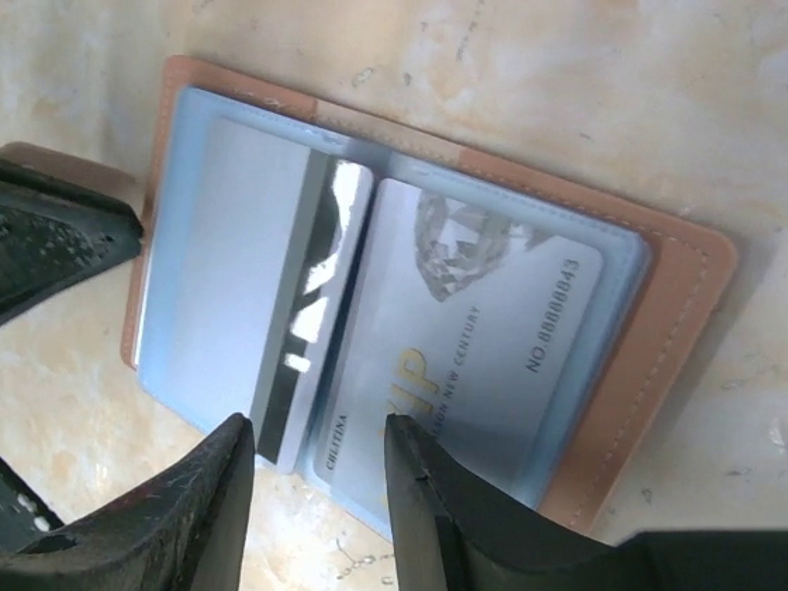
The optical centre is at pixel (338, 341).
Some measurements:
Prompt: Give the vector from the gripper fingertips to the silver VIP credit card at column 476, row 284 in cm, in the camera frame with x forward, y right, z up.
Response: -1.7, 3.4, 3.3

